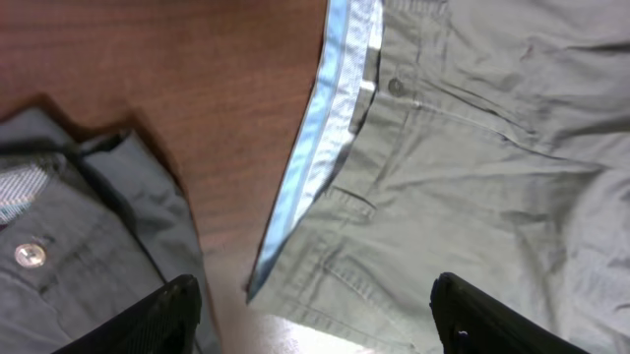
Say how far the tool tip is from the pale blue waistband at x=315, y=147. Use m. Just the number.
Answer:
0.205
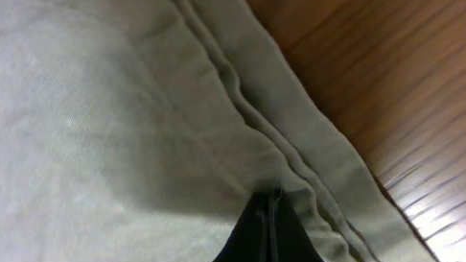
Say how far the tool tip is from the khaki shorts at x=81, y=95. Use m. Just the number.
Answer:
0.069
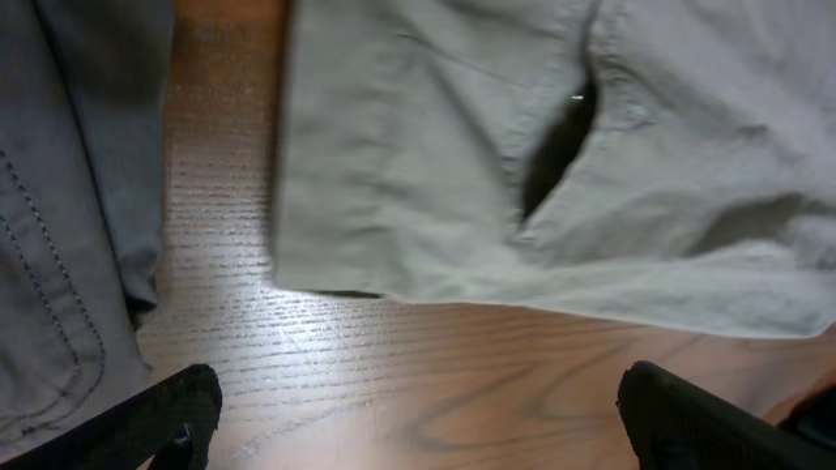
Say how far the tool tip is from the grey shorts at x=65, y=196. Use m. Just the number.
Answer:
0.109
